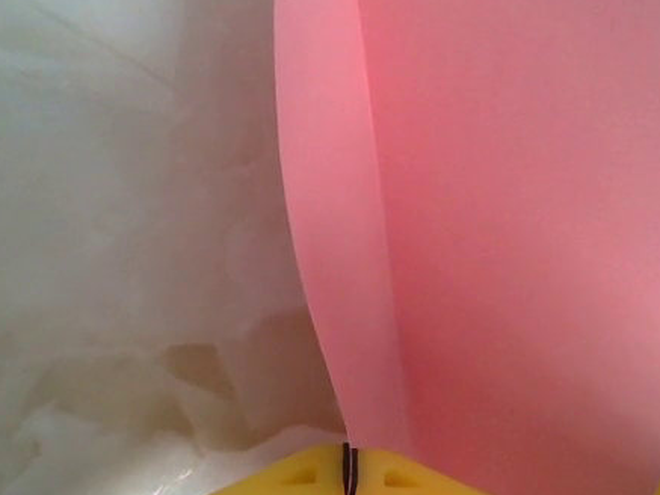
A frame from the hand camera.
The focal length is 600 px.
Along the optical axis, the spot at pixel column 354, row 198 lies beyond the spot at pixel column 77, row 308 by 0.8 inches.
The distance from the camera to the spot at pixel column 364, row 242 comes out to 4.6 inches.
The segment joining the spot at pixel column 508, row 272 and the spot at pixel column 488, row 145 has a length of 1.0 inches.
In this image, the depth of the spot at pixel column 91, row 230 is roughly 3.7 inches.
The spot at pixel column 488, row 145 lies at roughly 4.3 inches from the camera.
